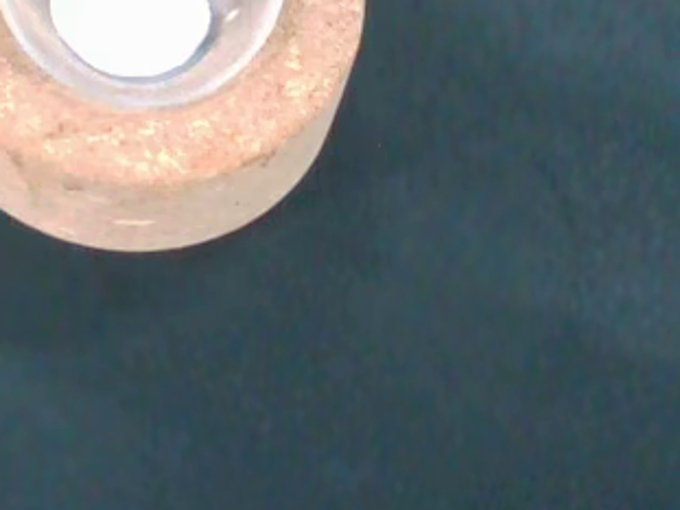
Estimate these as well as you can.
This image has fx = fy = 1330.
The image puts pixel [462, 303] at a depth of 9.8 inches.
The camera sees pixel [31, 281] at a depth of 9.2 inches.
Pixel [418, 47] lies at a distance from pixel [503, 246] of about 1.8 inches.
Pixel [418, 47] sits 10.6 inches from the camera.
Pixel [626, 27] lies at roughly 11.0 inches from the camera.
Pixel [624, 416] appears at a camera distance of 9.7 inches.
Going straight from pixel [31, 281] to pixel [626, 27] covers 5.2 inches.
